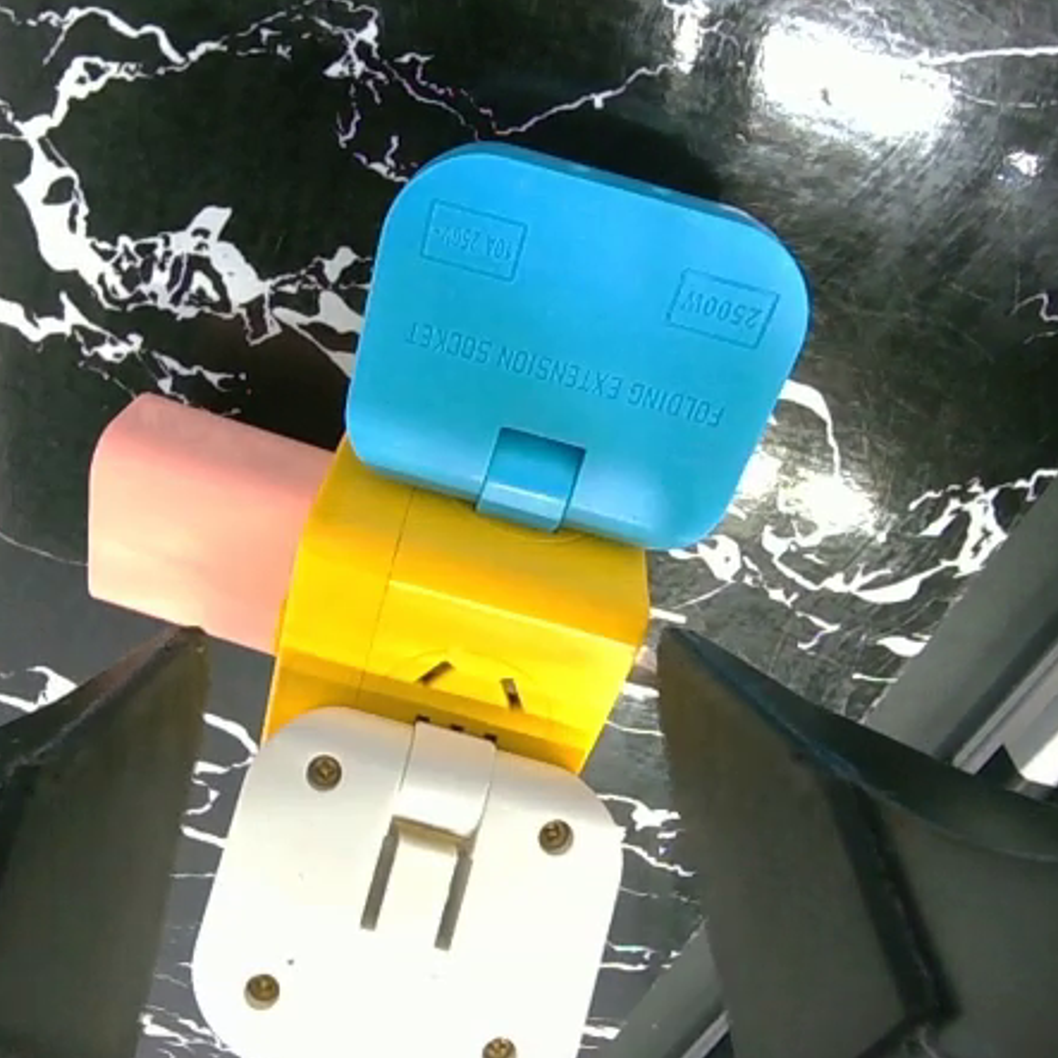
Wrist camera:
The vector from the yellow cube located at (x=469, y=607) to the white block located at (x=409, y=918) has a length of 2.0 inches.
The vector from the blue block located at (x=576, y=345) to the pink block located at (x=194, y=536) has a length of 3.2 inches.
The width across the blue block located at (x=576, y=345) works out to 2.5 inches.
